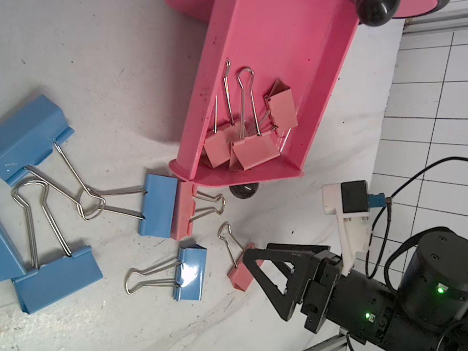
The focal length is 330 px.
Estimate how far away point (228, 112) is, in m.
0.298
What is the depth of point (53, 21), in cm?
21.5
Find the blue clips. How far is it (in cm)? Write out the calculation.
Pixel: (56, 279)
Edges: (12, 190), (65, 296)
Size in pixels = √((65 − 12)² + (296 − 190)²) = 119 px
Physical size ≈ 7.6 cm
Distance = focal length × physical size ÷ size in pixels = 330 × 7.6 ÷ 119 = 21.1 cm
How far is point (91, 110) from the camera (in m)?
0.243
